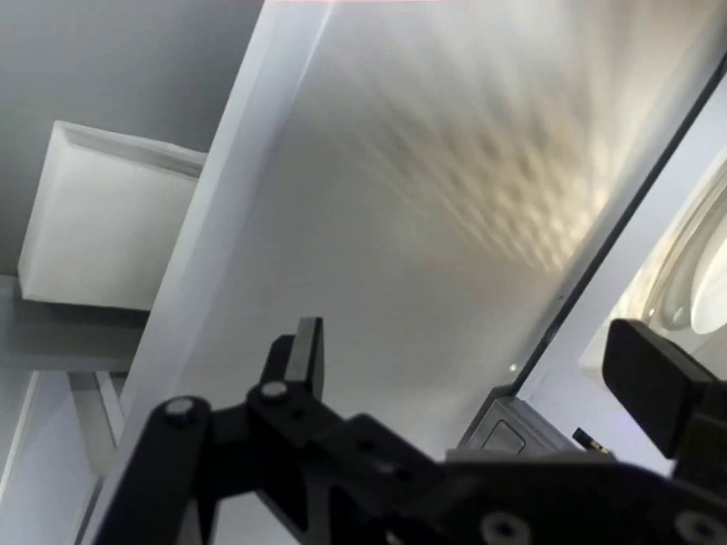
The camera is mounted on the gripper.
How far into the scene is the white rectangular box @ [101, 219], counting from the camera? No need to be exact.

34 centimeters

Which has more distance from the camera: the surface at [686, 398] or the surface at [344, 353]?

the surface at [344, 353]

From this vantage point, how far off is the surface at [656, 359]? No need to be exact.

14 centimeters

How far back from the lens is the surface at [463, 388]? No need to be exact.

41 centimeters

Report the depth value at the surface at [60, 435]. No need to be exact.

39 centimeters

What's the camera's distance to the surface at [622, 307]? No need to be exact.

40 centimeters

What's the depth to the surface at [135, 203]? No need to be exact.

35 centimeters

